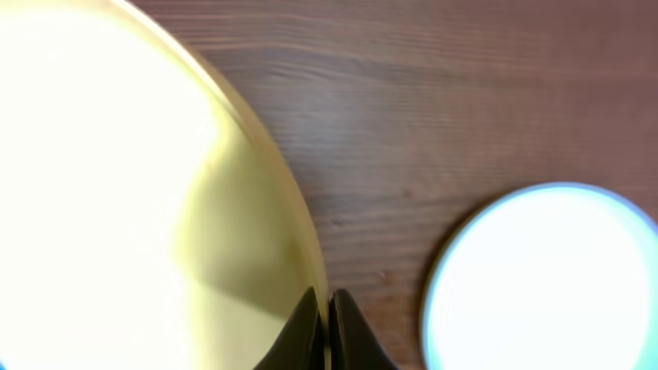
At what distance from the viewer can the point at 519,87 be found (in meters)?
0.235

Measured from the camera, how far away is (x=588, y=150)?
9.40 inches

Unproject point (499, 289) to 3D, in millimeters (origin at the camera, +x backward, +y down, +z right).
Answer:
(-232, 74, 121)

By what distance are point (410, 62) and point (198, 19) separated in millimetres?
147

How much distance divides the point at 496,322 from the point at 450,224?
7.6 centimetres

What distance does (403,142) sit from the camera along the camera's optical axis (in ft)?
0.761

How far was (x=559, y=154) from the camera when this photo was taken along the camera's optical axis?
238 mm

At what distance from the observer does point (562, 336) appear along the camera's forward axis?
23.6 centimetres

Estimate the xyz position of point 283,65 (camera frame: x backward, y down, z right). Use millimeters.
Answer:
(-227, -81, -29)

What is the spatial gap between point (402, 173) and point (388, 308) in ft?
0.313

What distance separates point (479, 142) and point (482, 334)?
136 millimetres

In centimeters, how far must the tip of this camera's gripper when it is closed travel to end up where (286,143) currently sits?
14.9

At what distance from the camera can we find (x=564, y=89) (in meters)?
0.237

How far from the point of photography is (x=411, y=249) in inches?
9.18

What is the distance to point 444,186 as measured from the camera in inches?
9.21

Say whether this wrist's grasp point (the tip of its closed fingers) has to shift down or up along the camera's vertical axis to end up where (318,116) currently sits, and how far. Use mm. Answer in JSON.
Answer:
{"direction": "up", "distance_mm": 81}

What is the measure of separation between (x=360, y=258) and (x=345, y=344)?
0.564ft

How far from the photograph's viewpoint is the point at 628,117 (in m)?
0.240

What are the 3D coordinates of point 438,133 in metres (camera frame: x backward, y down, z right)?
(-0.233, -0.035, 0.079)

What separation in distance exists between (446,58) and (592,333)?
0.731 ft

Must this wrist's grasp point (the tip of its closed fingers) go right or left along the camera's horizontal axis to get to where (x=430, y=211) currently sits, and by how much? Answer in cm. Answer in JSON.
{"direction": "right", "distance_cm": 7.3}

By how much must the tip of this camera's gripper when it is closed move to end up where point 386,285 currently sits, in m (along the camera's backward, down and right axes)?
(-0.138, 0.036, 0.042)
